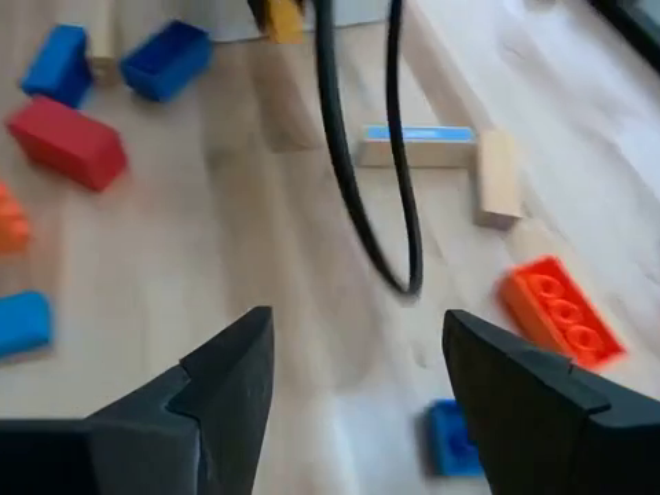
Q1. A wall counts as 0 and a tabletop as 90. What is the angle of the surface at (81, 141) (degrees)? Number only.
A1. 88

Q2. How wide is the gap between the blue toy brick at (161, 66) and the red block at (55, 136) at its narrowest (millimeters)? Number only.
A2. 52

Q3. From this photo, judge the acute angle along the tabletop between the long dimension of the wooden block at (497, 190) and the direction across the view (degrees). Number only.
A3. 82

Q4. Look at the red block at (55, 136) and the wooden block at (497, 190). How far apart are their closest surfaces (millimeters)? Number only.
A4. 220

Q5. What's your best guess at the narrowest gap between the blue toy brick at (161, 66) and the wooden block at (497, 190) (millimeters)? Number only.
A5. 207

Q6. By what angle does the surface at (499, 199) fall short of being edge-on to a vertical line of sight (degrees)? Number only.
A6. 89

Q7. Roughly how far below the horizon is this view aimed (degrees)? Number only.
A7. 58

